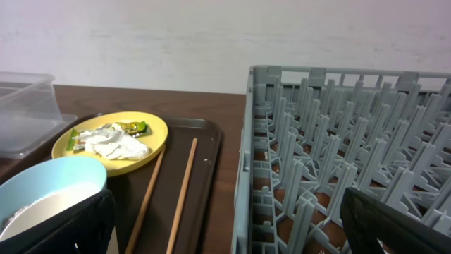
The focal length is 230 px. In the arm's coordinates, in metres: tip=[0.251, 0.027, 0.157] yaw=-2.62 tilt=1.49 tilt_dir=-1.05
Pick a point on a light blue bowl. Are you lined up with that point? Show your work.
Light blue bowl: pixel (63, 172)
Spot straight below the gripper: below the image
Error right in the image: about -0.215 m
Error up in the image: about 0.167 m
Image right, in the arm's axes = (cos(yaw), sin(yaw)) = (cos(-2.62), sin(-2.62)) = (-0.867, -0.498)
Image up, in the arm's axes = (-sin(yaw), cos(yaw)) = (0.498, -0.867)
Move = error right * image right + error up * image up = -0.215 * (-0.867, -0.498) + 0.167 * (0.498, -0.867) = (0.270, -0.038) m
Goal = tip + move = (0.251, 0.027) + (0.270, -0.038) = (0.521, -0.011) m
Length of the move = sqrt(0.270^2 + (-0.038)^2) = 0.273 m
Lined up (within 0.02 m)? 0.273 >= 0.02, so no
